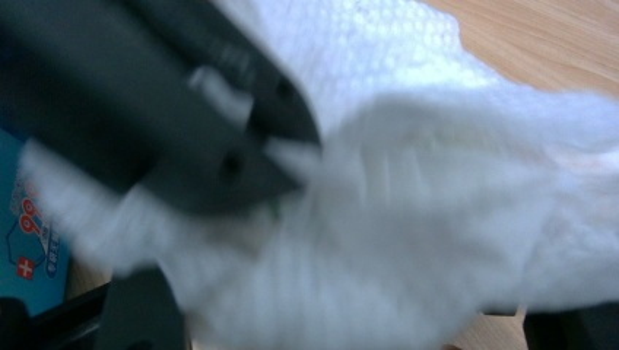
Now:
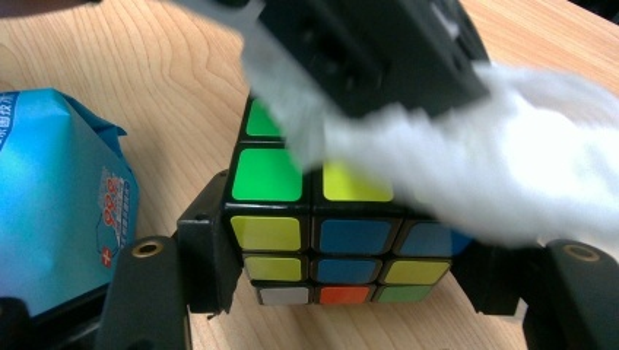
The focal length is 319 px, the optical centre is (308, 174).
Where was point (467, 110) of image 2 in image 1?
moved
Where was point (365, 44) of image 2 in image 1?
moved
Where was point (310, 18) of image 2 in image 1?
moved
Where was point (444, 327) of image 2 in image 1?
hidden
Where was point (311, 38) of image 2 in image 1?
moved
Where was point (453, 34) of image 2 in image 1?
moved
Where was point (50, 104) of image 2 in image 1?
out of view
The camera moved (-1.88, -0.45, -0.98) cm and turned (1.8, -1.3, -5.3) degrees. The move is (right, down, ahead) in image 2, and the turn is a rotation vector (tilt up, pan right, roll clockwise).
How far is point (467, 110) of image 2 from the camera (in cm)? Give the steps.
Match in image 1: it moved, so can't triangulate
Depth ~ 5.7 cm
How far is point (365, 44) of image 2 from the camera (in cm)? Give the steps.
Match in image 1: it moved, so can't triangulate
Depth ~ 5.0 cm
